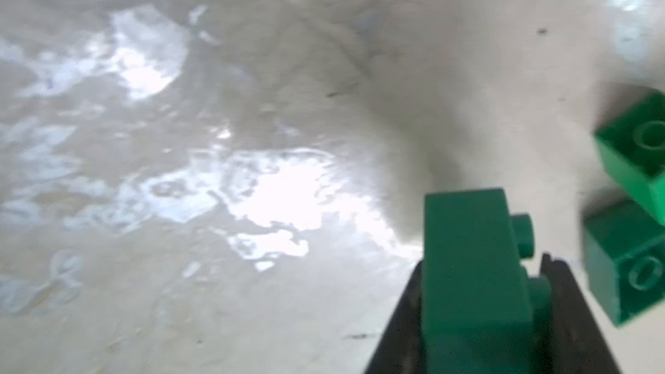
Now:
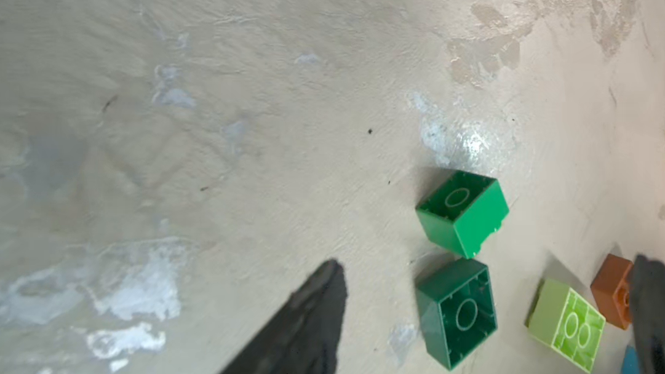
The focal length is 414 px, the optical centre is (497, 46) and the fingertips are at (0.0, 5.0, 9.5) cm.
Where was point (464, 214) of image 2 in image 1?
out of view
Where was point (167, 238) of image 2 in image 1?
[296, 148]
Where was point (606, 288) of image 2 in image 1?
out of view
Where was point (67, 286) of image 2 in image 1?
[198, 189]
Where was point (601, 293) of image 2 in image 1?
out of view
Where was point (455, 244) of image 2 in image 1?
[647, 199]
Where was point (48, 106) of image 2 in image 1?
out of view
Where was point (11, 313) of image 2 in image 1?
[149, 210]
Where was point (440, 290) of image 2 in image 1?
[615, 241]
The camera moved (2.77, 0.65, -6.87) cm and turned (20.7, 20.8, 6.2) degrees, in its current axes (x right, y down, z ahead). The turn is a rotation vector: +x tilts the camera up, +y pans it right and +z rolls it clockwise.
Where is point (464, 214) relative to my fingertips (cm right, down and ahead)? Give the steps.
In image 1: out of view, so can't triangulate
Estimated depth ≈ 18.6 cm
Right of the camera ≈ -1.5 cm
Down from the camera ≈ 7.1 cm
Offset = (right, down, depth) − fingertips = (-1.5, 7.1, 18.6) − (0.0, 5.0, 9.5) = (-1.5, 2.1, 9.1) cm
Between the fingers? no
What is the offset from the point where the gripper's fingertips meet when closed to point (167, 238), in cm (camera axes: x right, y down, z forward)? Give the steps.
In image 1: (296, 148)
Lens distortion: small
With the camera's turn undone = (296, 148) rotated by (-20.7, -20.8, -6.2) degrees = (-1, 459)
Shift in y = 459 − 238 = 221 px
Pixels from centre = 459 − 46 = 413 px
Depth = (focal length × move down − pixels from centre × move ahead) ÷ shift = (414 × 0.65 − 413 × (-6.87)) ÷ 221 = (269.1 − (-2837.31)) ÷ 221 = 3106.41 ÷ 221 = 14.1 cm
Right of the camera ≈ -11.2 cm
Down from the camera ≈ 6.1 cm
Offset = (right, down, depth) − fingertips = (-11.2, 6.1, 14.1) − (0.0, 5.0, 9.5) = (-11.2, 1.1, 4.6) cm
Between the fingers? no
